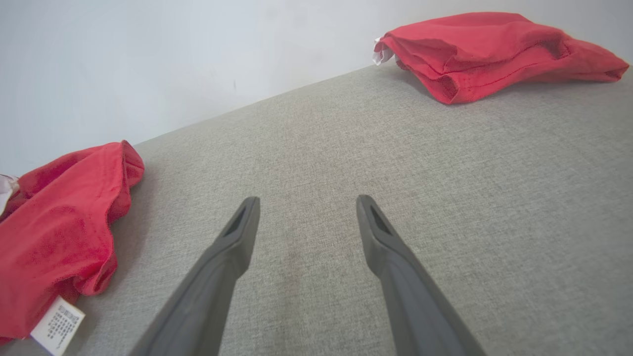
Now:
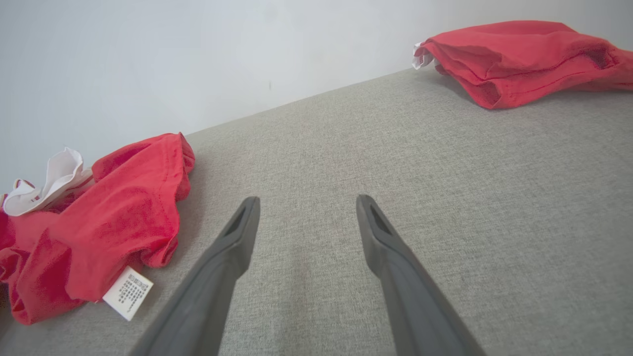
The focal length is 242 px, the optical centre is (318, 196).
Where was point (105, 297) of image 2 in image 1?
[32, 333]
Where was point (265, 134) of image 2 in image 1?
[222, 138]
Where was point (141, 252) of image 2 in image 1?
[72, 279]
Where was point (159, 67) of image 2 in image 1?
[113, 70]
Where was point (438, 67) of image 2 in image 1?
[399, 62]
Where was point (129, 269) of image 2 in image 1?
[60, 299]
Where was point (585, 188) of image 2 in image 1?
[543, 185]
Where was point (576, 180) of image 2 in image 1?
[534, 176]
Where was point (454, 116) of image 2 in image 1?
[413, 113]
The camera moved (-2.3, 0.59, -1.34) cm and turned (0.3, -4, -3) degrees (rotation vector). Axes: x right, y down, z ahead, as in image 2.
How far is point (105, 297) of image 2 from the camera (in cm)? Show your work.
Same point in image 1: (32, 333)
Lens distortion: too large to triangulate
Depth by eye ≈ 16.1 cm
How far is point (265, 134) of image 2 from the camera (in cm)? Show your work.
Same point in image 1: (222, 138)
Lens distortion: small
With the camera's turn undone = (222, 138) rotated by (-0.3, 4, 3) degrees = (244, 136)
Disparity in x = 244 - 265 = -21 px
Pixels from centre = 244 - 318 = -74 px
Depth = (focal length · move right - pixels from centre · move ahead) / disparity = (242 · (-2.3) - (-74) · (-1.34)) / (-21) = (-556.6 - 99.16) / (-21) = -655.76 / (-21) = 31.2 cm
